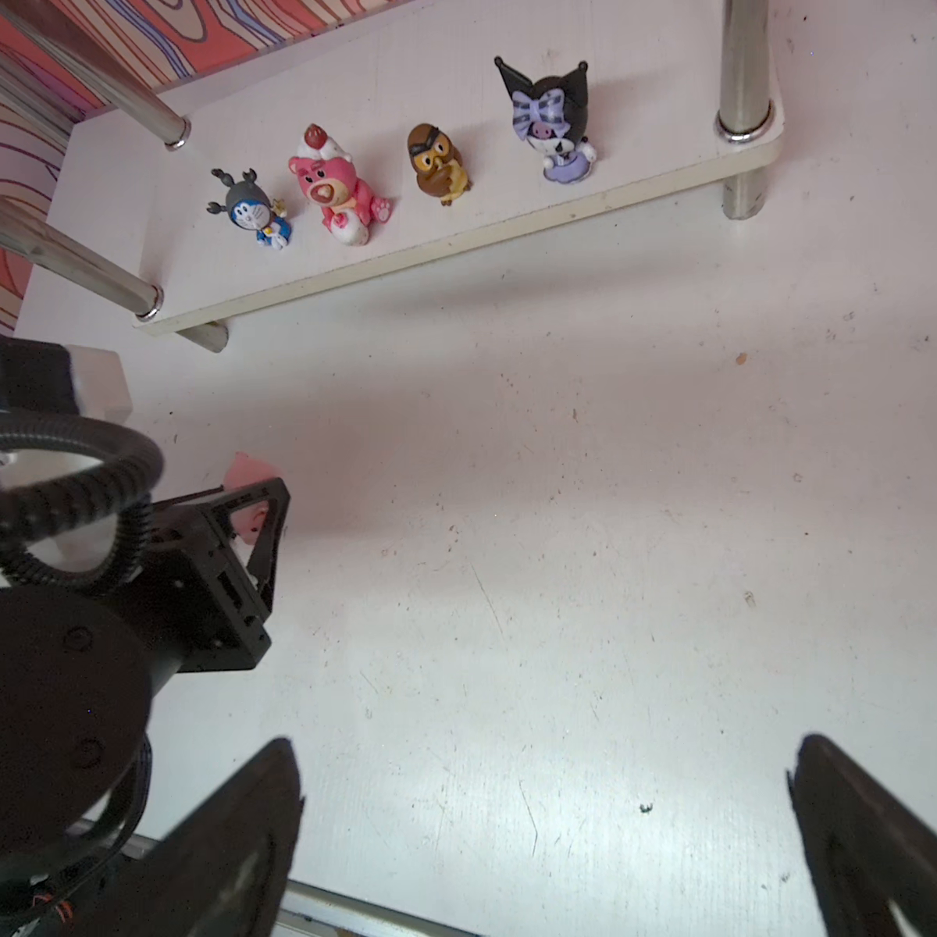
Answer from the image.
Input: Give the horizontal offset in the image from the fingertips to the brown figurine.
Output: 6.4 centimetres to the left
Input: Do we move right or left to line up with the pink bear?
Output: left
